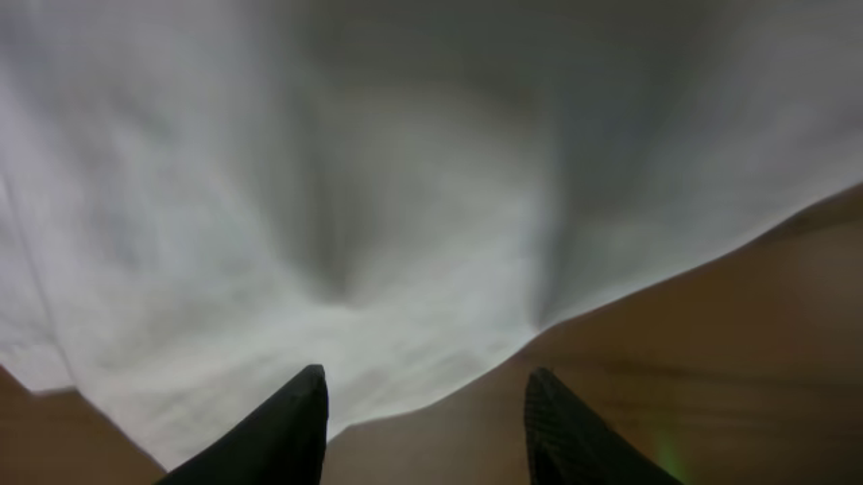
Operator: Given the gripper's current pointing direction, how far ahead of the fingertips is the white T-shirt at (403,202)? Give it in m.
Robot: 0.015 m
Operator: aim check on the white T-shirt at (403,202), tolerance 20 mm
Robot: nope
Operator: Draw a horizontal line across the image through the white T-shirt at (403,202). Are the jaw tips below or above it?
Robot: below
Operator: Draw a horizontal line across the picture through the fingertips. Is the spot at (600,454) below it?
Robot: yep
